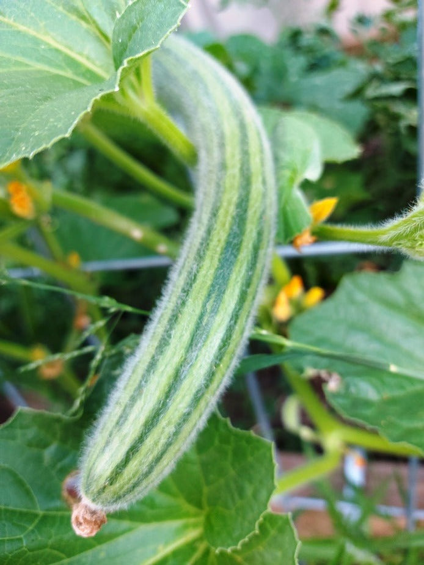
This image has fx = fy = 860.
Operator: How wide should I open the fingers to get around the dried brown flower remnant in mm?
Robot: 14 millimetres
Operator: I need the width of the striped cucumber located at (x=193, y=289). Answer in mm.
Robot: 40 millimetres
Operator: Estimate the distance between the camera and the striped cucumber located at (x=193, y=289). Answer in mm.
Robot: 378 millimetres
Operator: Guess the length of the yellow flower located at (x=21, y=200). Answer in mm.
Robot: 25 millimetres
